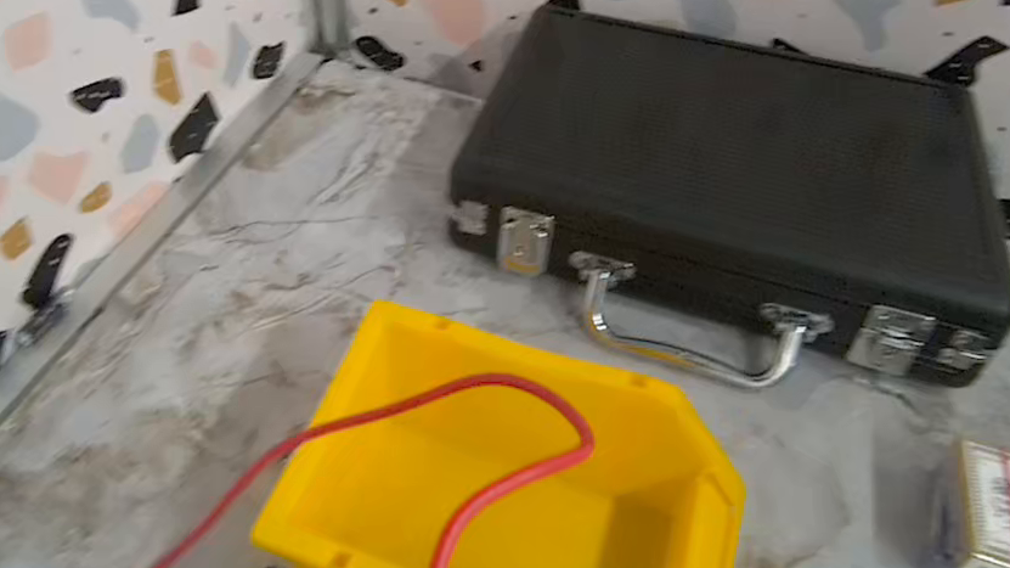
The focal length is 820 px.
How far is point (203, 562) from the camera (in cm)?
37.0
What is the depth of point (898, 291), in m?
0.41
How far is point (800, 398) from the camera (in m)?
0.44
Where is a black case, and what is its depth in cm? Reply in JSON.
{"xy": [771, 176], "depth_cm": 45.6}
